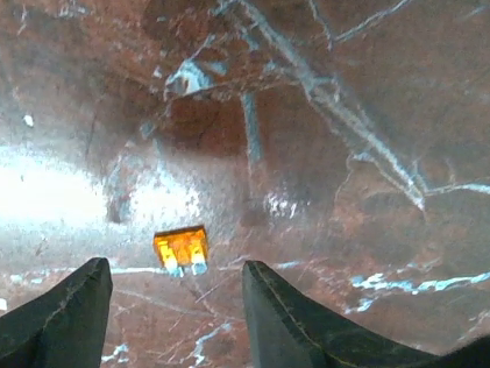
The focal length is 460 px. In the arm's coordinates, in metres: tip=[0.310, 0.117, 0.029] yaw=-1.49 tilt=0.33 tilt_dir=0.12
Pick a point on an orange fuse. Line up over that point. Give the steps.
Orange fuse: pixel (182, 248)
Going straight down, the gripper lands at: (164, 237)
Error right in the picture: about 0.007 m
Error up in the picture: about -0.005 m
Picture right, in the arm's axes = (cos(yaw), sin(yaw)) = (cos(-1.49), sin(-1.49)) = (0.081, -0.997)
Picture up, in the arm's axes = (-sin(yaw), cos(yaw)) = (0.997, 0.081)
Move = error right * picture right + error up * picture up = 0.007 * (0.081, -0.997) + (-0.005) * (0.997, 0.081) = (-0.004, -0.007) m
Goal = tip + move = (0.310, 0.117) + (-0.004, -0.007) = (0.306, 0.110) m
Length of the move = sqrt((-0.004)^2 + (-0.007)^2) = 0.008 m
Lined up before moving (within 0.02 m)? 0.008 < 0.02, so yes
